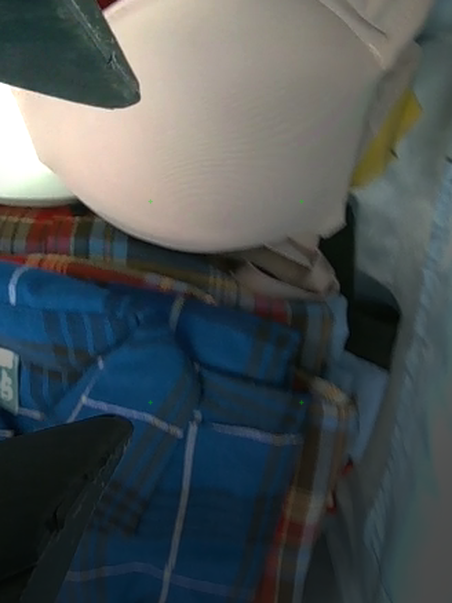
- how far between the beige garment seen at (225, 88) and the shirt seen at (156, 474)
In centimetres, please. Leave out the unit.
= 18.2
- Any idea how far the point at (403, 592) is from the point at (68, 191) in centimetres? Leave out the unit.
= 27.9
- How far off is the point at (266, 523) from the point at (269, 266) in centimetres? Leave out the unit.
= 13.7
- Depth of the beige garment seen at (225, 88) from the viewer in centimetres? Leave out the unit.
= 20.1
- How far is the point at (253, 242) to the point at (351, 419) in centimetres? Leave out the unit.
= 10.6
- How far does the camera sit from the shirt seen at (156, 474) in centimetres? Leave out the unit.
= 26.7
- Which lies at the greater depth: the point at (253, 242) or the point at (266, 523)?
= point at (266, 523)
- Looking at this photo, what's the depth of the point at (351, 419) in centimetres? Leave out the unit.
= 28.2
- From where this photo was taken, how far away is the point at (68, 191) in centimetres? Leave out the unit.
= 26.3
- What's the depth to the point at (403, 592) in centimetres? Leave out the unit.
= 30.6
